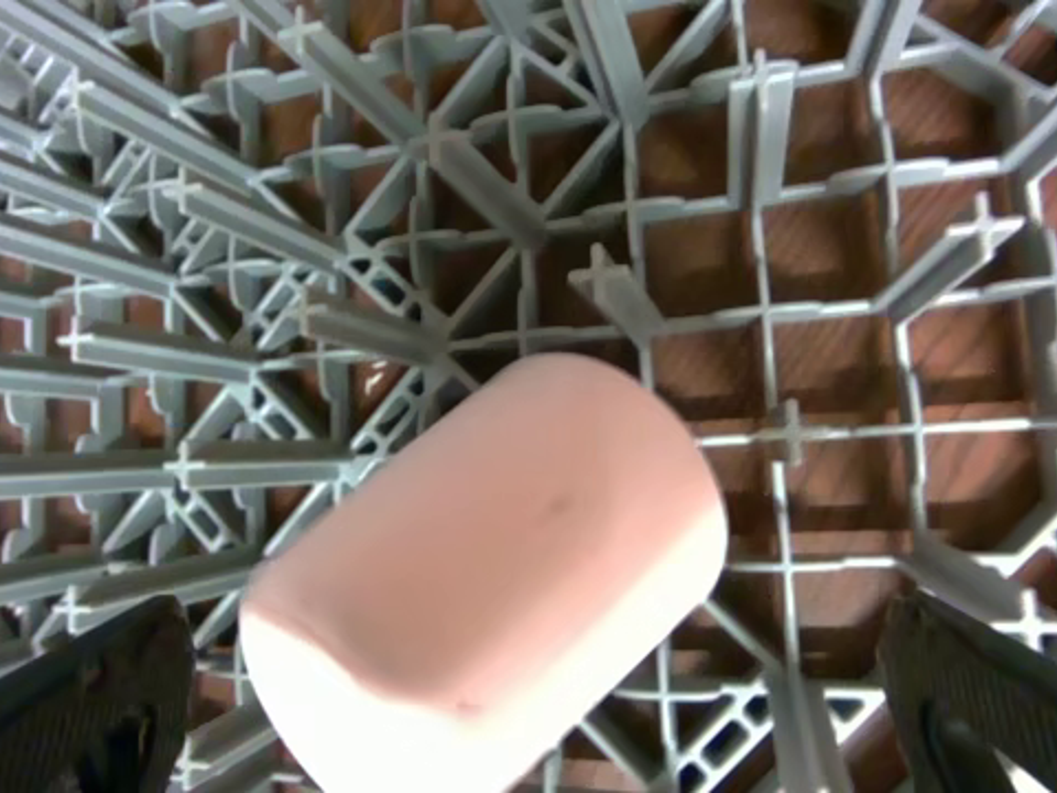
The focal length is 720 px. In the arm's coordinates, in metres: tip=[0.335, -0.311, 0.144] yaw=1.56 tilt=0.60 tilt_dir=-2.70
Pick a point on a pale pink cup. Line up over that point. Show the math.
Pale pink cup: at (494, 580)
Where the gripper would land: (578, 605)
Error right in the picture: about -0.014 m
Error up in the picture: about 0.005 m
Picture right, in the arm's axes = (cos(yaw), sin(yaw)) = (cos(1.56), sin(1.56)) = (0.011, 1.000)
Picture up, in the arm's axes = (-sin(yaw), cos(yaw)) = (-1.000, 0.011)
Move = error right * picture right + error up * picture up = -0.014 * (0.011, 1.000) + 0.005 * (-1.000, 0.011) = (-0.005, -0.014) m
Goal = tip + move = (0.335, -0.311) + (-0.005, -0.014) = (0.330, -0.325) m
Distance to move = sqrt((-0.005)^2 + (-0.014)^2) = 0.015 m
Lined up to begin with (within 0.02 m)? 0.015 < 0.02, so yes
